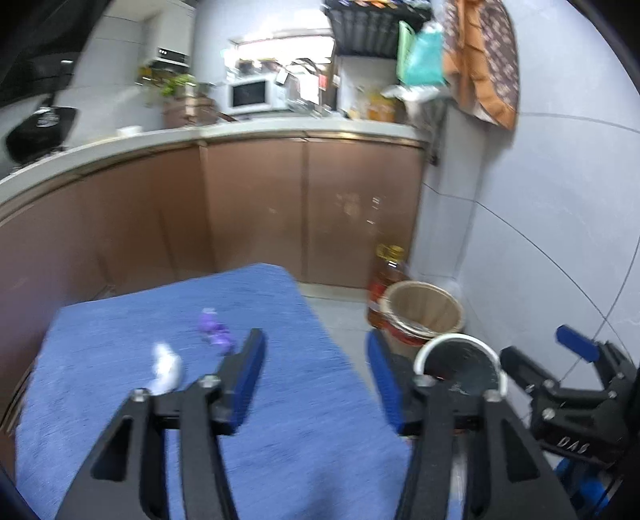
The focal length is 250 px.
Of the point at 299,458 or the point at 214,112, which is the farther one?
the point at 214,112

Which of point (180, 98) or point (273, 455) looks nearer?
point (273, 455)

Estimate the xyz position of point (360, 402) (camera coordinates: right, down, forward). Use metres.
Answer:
(0.054, 0.166, 0.270)

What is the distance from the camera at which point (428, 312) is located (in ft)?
2.790

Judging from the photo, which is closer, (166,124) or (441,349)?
(441,349)

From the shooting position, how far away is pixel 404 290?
82.8 centimetres

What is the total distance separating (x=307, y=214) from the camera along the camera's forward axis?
38.56 inches

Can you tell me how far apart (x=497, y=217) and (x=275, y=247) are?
2.892ft

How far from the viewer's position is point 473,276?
690 mm

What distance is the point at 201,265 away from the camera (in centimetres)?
103.3

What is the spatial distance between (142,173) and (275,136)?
507 millimetres

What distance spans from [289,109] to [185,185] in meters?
0.779

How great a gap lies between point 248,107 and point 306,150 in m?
0.754

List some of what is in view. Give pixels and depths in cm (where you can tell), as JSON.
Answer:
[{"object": "purple wrapper", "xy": [216, 330], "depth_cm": 33.6}, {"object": "crumpled white paper", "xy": [166, 366], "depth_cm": 25.7}, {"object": "blue cloth", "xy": [120, 400]}]

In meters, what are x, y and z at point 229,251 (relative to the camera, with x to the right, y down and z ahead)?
(-0.420, -0.086, 1.130)

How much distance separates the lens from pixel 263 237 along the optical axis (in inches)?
41.81

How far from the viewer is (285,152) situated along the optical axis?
0.863 m

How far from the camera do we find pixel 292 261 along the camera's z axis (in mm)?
1107
